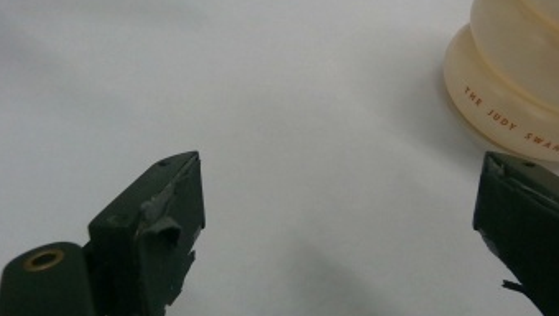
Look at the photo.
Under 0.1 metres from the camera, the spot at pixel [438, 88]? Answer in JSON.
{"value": false}
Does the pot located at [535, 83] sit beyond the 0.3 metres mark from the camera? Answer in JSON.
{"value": false}
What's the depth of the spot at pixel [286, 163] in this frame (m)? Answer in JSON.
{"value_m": 0.171}
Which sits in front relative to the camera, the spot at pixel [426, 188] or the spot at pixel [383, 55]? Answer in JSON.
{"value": "spot at pixel [426, 188]"}
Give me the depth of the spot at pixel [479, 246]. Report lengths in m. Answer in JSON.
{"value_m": 0.152}
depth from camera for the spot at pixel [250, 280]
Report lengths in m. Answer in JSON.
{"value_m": 0.140}
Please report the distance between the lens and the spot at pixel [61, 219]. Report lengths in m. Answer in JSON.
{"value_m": 0.150}
